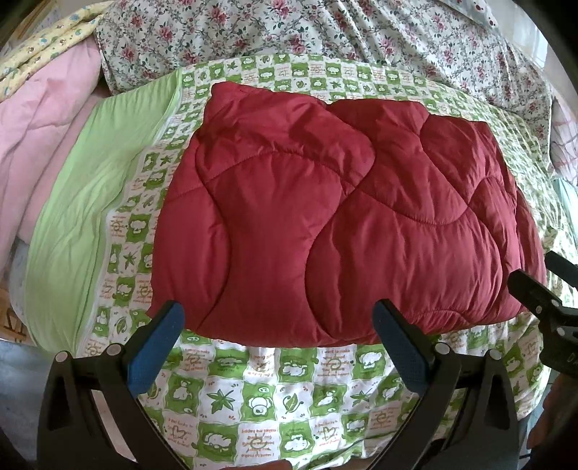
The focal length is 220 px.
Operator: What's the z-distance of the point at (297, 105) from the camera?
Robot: 9.0 in
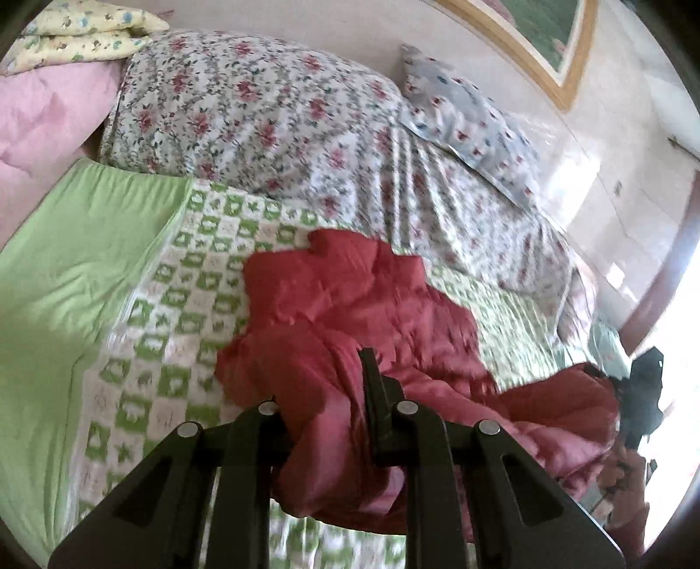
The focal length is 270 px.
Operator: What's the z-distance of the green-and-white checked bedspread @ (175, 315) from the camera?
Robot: 12.9 in
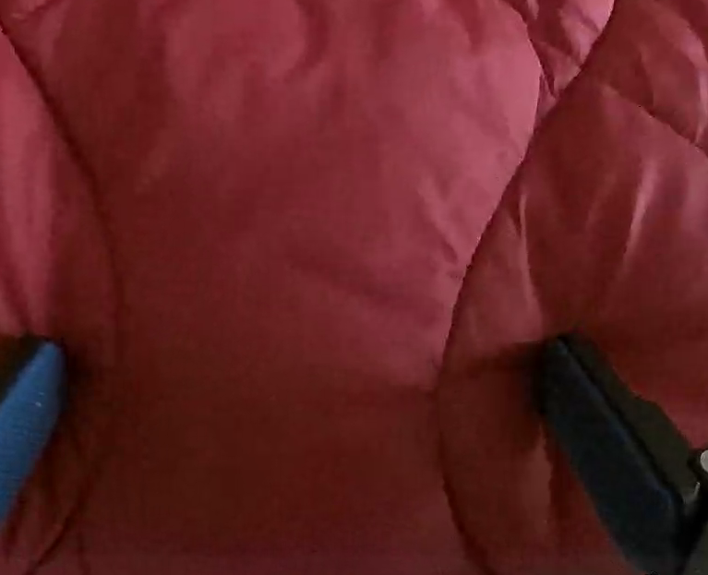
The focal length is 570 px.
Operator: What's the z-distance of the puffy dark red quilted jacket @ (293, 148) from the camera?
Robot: 3.8 in
